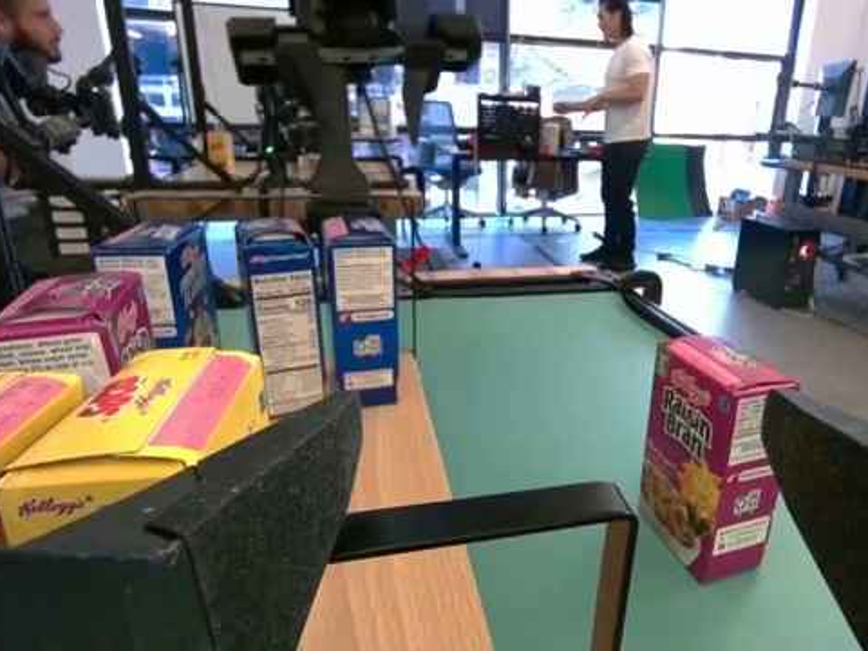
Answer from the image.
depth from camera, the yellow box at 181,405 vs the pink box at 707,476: closer
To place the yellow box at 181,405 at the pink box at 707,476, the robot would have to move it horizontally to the right in the image.
